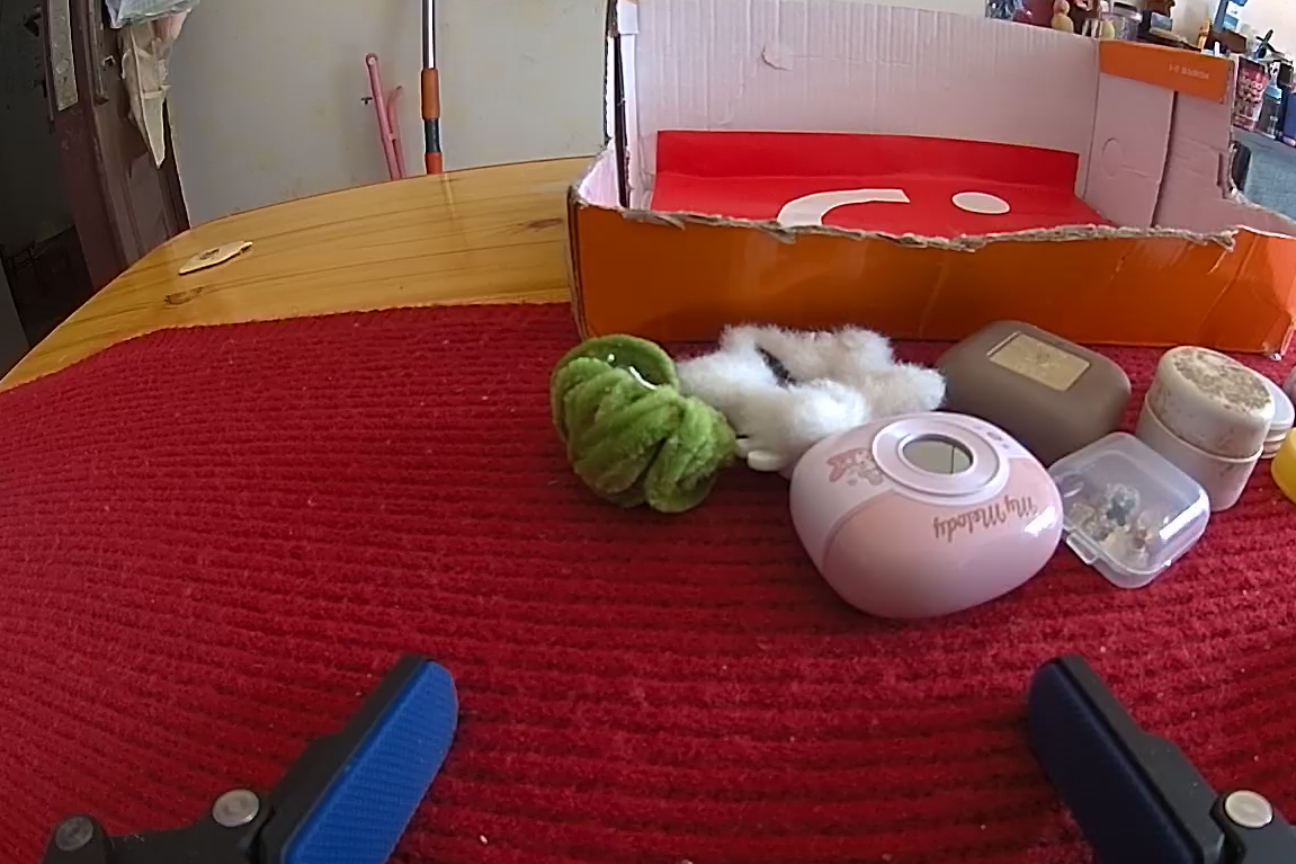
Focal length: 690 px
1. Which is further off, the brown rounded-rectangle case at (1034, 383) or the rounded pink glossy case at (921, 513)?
the brown rounded-rectangle case
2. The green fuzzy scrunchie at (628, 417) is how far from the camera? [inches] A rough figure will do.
5 in
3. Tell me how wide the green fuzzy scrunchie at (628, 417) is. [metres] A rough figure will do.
0.03 m
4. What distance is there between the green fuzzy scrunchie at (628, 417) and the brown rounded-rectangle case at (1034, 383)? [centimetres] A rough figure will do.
10 cm
